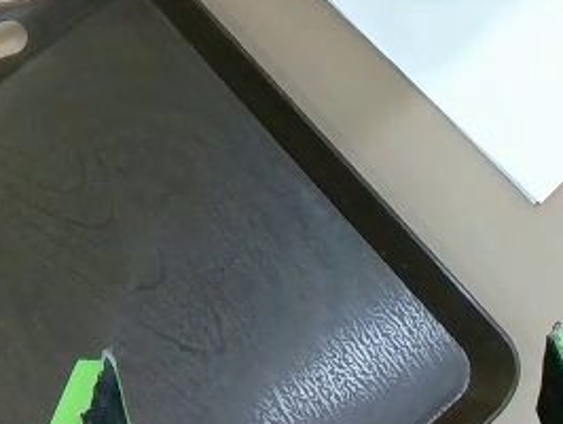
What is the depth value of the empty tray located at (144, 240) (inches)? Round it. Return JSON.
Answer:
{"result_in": 18}
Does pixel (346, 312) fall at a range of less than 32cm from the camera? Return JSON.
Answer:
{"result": false}
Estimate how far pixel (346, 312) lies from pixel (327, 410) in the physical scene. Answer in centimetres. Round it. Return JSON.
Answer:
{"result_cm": 6}
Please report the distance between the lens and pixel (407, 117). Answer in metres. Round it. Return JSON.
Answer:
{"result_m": 0.48}
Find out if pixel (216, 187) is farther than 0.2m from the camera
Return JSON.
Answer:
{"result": true}
